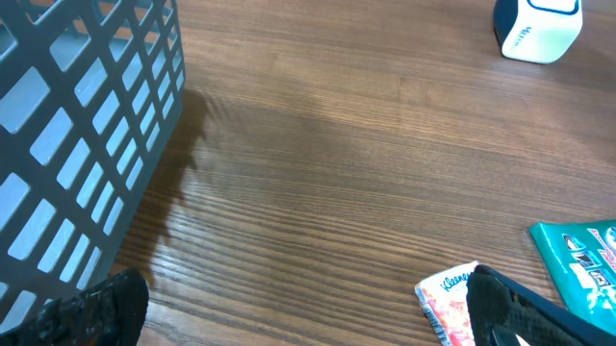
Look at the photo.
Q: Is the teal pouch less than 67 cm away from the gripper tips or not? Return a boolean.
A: true
